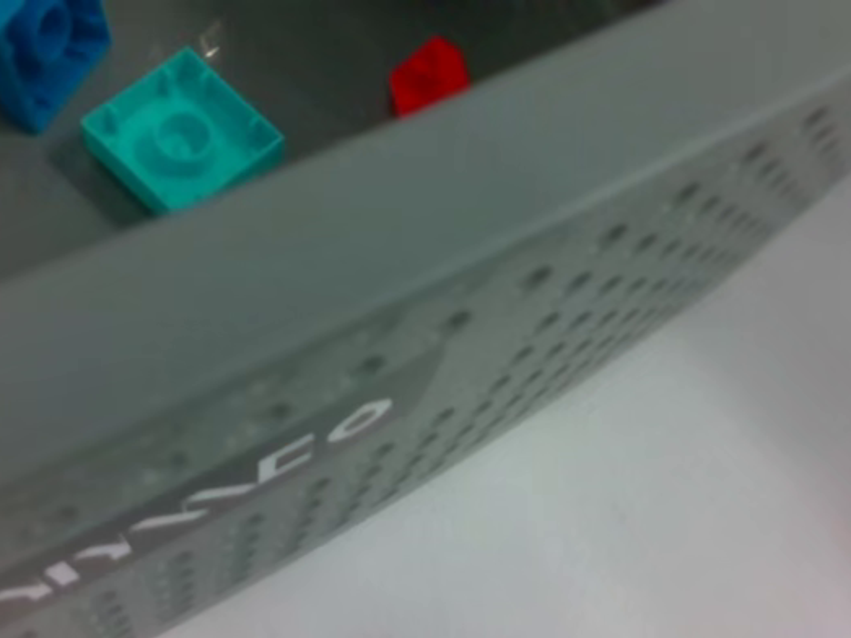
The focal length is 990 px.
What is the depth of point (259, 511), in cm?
12.0
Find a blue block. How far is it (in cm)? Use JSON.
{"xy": [33, 49], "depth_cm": 21.2}
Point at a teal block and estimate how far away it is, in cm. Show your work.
Position in the image: (179, 132)
Opposite edges: (130, 189), (232, 87)
Apparent size = √((232 - 130)² + (189 - 87)²) = 144 px
Real size ≈ 3.2 cm
Depth = focal length × real size / apparent size = 990 × 3.2 / 144 = 22.0 cm
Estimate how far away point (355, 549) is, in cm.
20.9
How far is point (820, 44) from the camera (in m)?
0.067
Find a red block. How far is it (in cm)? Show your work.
Position in the image: (427, 74)
Opposite edges: (390, 92), (463, 56)
Apparent size = √((463 - 390)² + (92 - 56)²) = 81 px
Real size ≈ 1.9 cm
Depth = focal length × real size / apparent size = 990 × 1.9 / 81 = 23.2 cm
